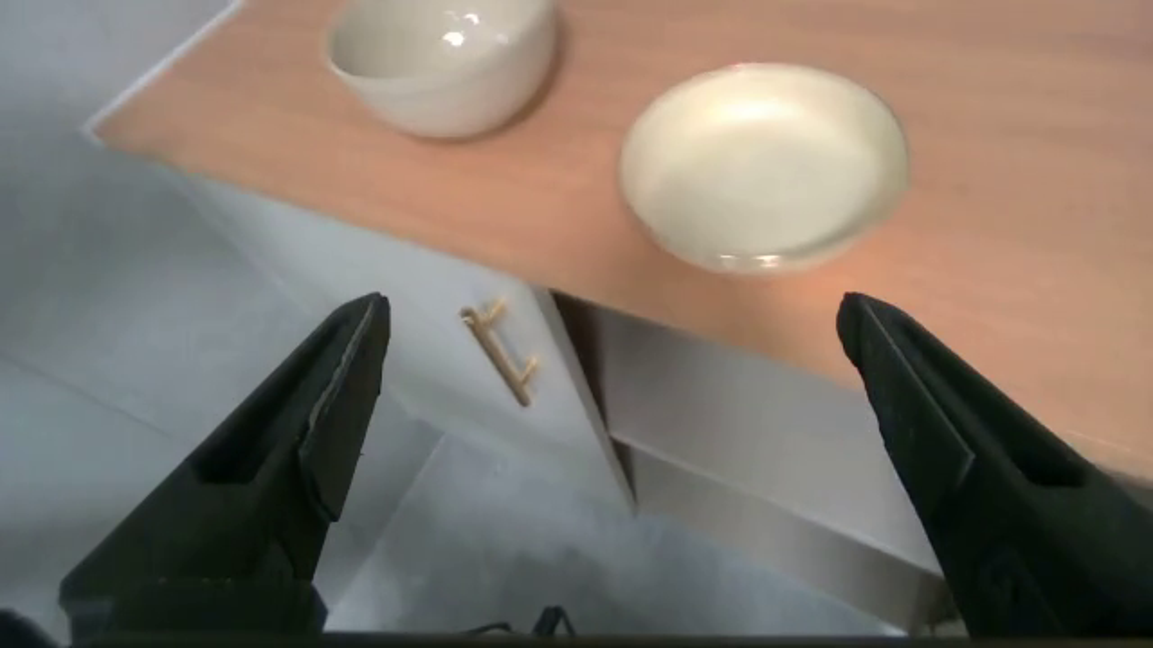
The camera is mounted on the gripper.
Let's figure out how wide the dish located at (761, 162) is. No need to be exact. I'd estimate 14 centimeters.
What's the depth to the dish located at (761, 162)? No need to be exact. I'd say 32 centimeters.
